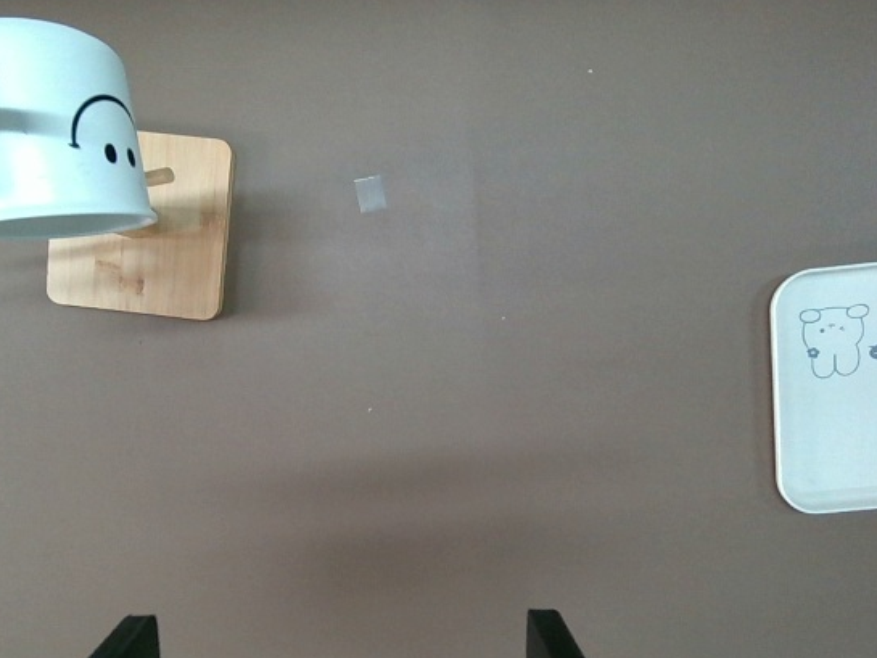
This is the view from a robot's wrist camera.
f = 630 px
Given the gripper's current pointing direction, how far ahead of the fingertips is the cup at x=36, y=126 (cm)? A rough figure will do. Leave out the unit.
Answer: 13
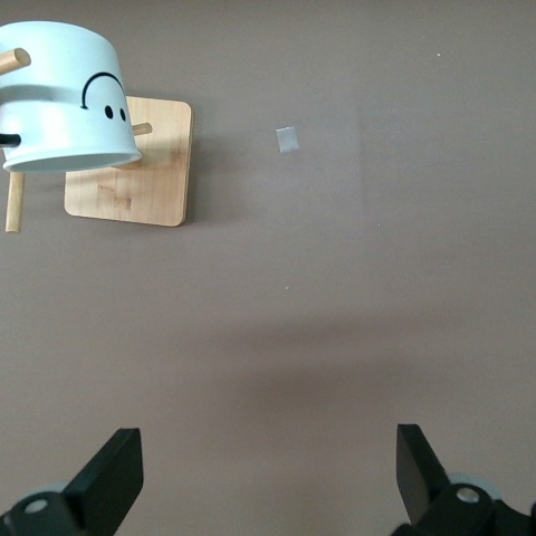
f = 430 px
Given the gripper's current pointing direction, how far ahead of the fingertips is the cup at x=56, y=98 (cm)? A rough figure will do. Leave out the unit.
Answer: 14
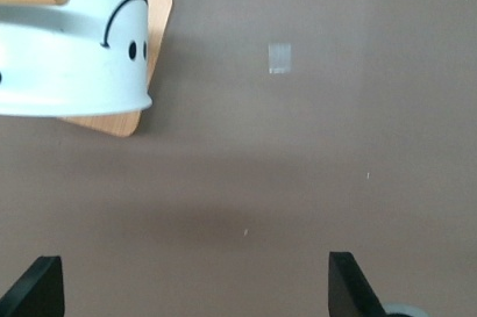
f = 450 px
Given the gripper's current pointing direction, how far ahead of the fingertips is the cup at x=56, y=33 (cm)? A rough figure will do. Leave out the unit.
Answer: 4
